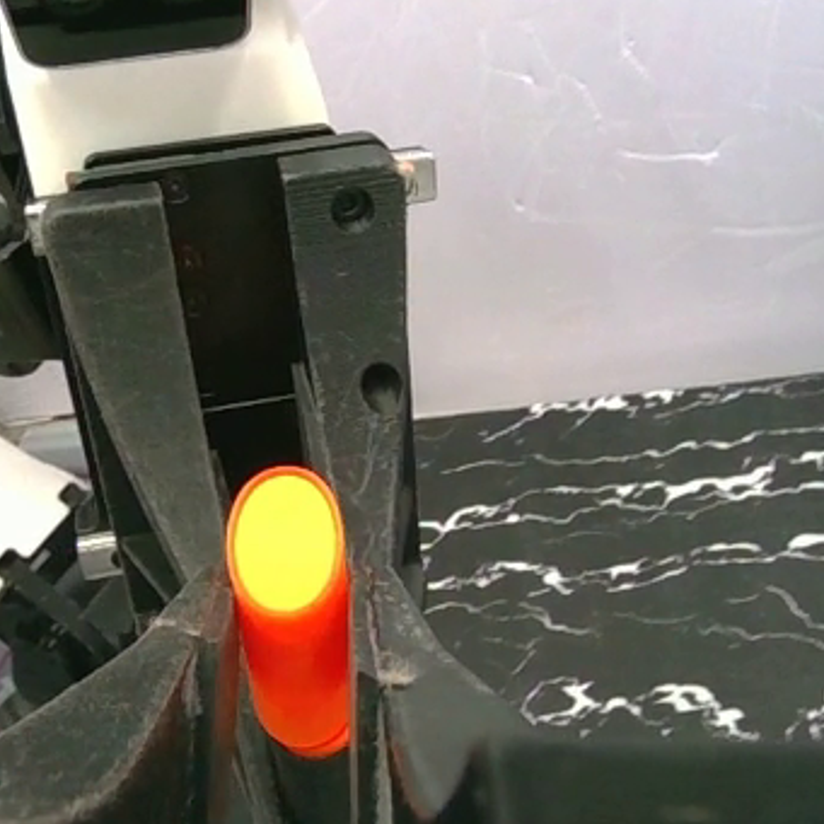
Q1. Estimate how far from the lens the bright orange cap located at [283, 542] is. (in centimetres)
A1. approx. 12.5 centimetres

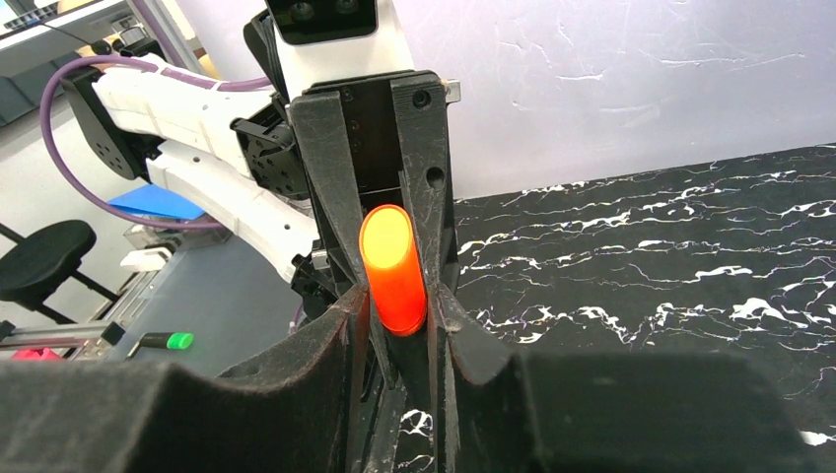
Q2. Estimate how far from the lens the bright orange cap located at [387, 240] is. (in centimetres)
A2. approx. 12.3 centimetres

